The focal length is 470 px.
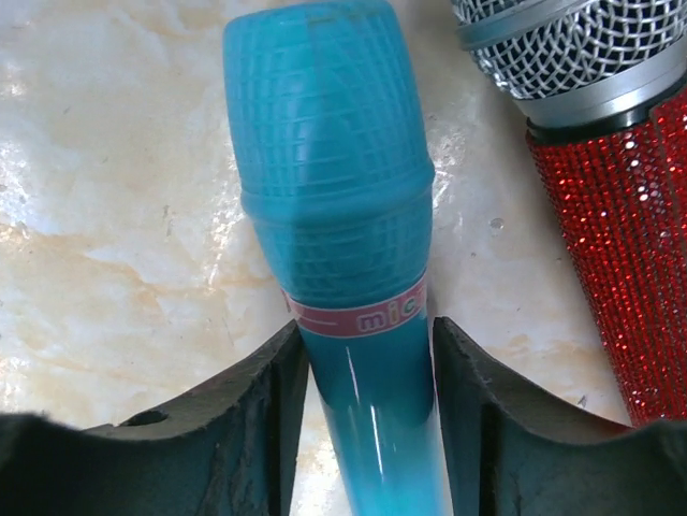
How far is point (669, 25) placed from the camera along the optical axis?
0.256 feet

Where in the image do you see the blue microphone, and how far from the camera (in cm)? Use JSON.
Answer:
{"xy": [336, 194], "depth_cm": 9.2}

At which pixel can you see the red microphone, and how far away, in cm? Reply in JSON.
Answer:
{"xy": [642, 247], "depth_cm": 10.5}

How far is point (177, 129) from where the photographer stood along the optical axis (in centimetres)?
12.9

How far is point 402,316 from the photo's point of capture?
11.1cm

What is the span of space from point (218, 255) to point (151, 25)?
0.205ft

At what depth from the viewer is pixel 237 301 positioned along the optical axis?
149 mm

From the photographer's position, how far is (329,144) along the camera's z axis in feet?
0.293

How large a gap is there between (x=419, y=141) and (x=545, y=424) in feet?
0.197

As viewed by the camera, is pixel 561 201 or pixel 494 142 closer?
pixel 561 201

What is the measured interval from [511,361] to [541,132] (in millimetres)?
88

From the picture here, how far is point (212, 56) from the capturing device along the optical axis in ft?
0.401

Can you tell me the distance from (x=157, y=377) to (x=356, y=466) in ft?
0.242

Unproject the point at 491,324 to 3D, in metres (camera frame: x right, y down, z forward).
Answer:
(0.051, 0.023, 0.155)

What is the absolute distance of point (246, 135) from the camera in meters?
0.095

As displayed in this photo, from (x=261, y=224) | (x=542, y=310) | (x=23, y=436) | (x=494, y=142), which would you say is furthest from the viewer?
(x=542, y=310)

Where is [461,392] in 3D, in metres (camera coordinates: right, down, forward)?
(0.025, 0.028, 0.096)

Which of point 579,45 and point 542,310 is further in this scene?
point 542,310

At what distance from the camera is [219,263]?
14.4cm
